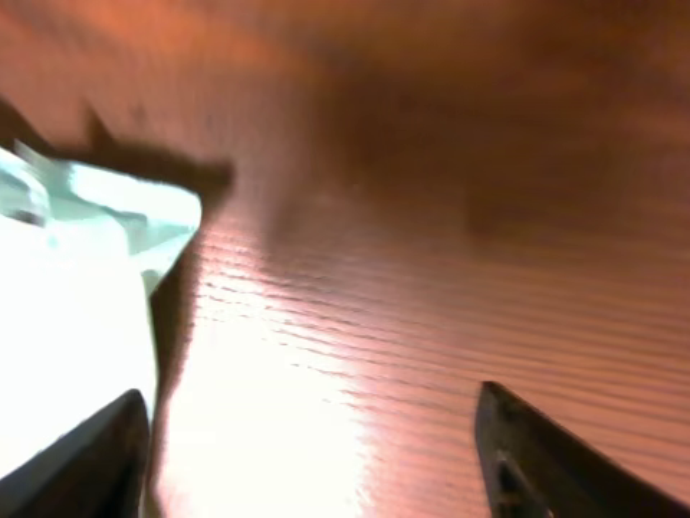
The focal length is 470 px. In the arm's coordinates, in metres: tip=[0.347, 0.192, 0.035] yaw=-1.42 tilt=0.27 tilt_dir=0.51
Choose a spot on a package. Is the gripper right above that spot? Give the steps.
Package: at (40, 239)
Spot straight below the gripper: (319, 343)
Error right in the picture ≈ -0.075 m
Error up in the picture ≈ 0.033 m
Picture right, in the arm's axes = (cos(yaw), sin(yaw)) = (cos(-1.42), sin(-1.42)) = (0.150, -0.989)
Picture up, in the arm's axes = (-sin(yaw), cos(yaw)) = (0.989, 0.150)
Move = error right × picture right + error up × picture up = -0.075 × (0.150, -0.989) + 0.033 × (0.989, 0.150) = (0.021, 0.079) m
Goal = tip + move = (0.347, 0.192) + (0.021, 0.079) = (0.368, 0.271) m
Distance to move = √(0.021² + 0.079²) = 0.082 m
Lined up (within 0.02 m)? 0.082 ≥ 0.02, so no
